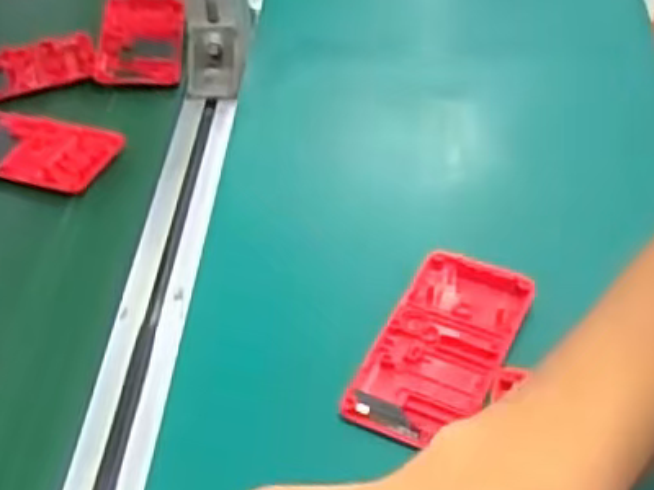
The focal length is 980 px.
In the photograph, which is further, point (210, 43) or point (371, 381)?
point (210, 43)

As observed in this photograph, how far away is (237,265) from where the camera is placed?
121.1cm

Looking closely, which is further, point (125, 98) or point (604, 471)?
point (125, 98)

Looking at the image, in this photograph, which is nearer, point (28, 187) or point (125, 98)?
point (28, 187)

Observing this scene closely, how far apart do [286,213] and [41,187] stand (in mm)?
764

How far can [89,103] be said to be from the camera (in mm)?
682

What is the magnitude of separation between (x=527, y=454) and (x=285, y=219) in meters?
1.100

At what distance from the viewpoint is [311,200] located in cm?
139.5

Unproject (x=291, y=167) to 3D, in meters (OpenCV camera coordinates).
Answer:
(-0.047, -0.104, 1.314)

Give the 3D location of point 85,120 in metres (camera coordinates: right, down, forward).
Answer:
(-0.166, -0.086, 0.672)

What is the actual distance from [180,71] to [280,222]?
2.234ft

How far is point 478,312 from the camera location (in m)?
0.542

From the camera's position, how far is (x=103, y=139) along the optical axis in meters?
0.642

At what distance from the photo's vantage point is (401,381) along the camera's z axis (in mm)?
493

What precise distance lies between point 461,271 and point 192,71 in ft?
0.862

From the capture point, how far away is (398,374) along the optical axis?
49.5 cm

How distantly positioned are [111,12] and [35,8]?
0.263ft

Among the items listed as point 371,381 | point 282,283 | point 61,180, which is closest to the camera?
point 371,381

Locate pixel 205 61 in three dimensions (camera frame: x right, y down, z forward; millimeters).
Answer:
(-86, -131, 695)

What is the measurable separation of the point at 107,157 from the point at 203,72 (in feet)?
0.336

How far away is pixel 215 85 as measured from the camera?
0.687m

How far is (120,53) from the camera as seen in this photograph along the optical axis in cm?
72.1

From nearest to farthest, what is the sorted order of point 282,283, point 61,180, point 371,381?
point 371,381
point 61,180
point 282,283
